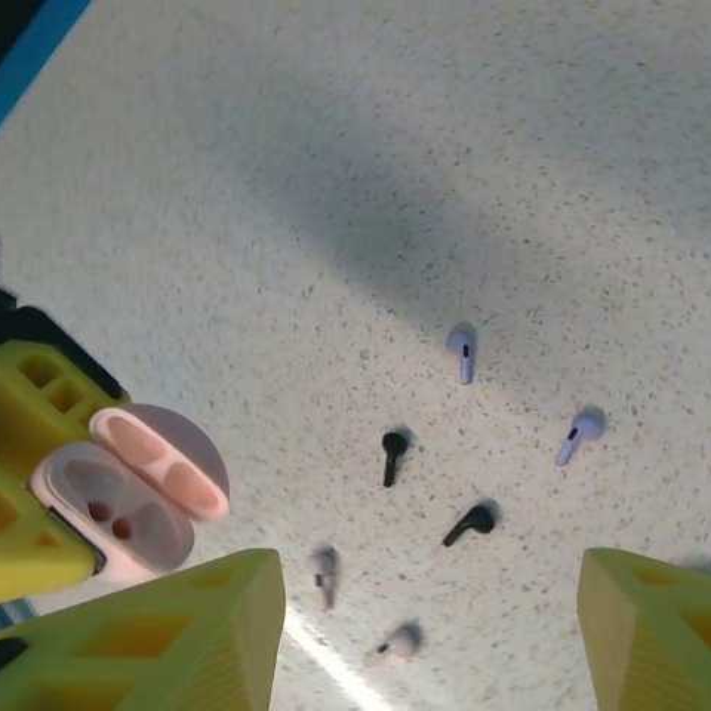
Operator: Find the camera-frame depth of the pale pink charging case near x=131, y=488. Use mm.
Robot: 169
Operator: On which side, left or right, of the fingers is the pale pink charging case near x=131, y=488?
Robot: left
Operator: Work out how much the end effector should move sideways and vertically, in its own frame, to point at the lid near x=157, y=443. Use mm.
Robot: left: 79; down: 24
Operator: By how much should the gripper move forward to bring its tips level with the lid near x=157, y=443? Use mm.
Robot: 73
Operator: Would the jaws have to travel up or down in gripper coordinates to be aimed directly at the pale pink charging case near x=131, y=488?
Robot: down
